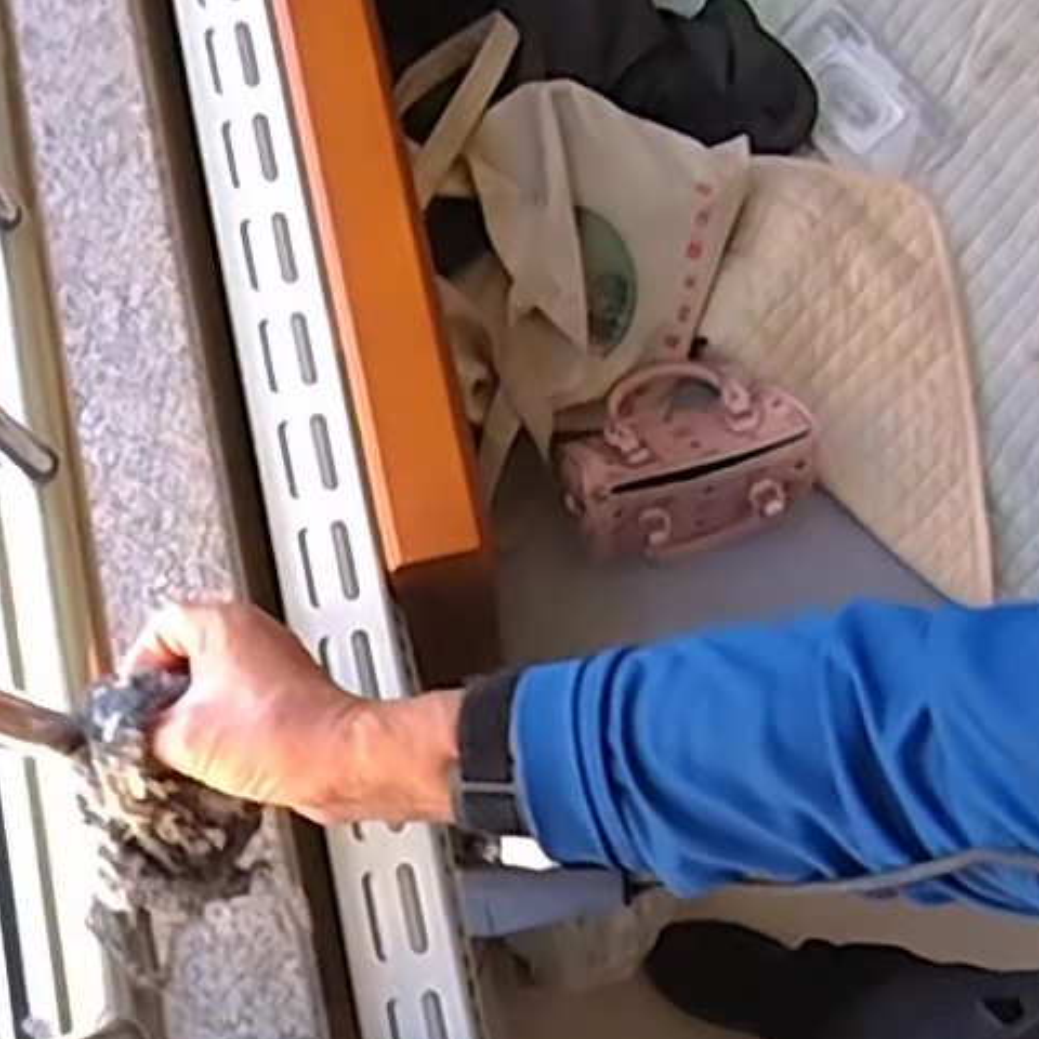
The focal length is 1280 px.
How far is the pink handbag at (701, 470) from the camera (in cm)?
101.7
